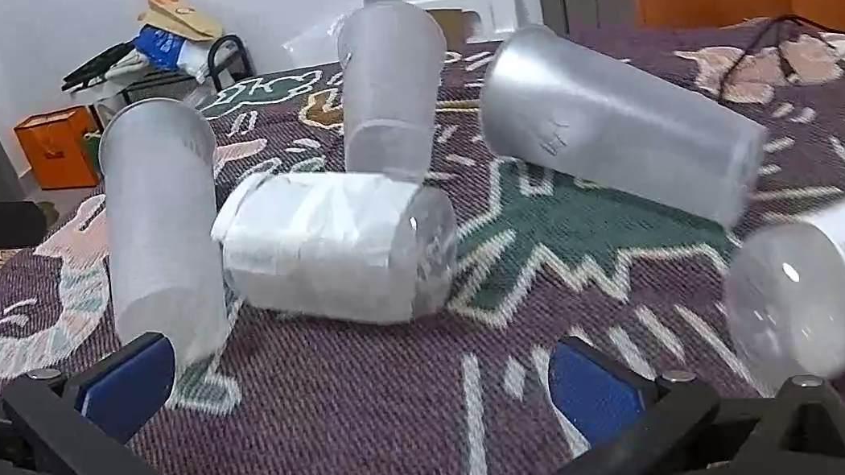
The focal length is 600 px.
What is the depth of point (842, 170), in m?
0.256
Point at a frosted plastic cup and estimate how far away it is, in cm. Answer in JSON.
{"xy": [389, 47], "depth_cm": 39.7}
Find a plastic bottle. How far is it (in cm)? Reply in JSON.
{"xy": [822, 290], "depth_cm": 15.1}
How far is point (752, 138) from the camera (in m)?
0.233
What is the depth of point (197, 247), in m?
0.282
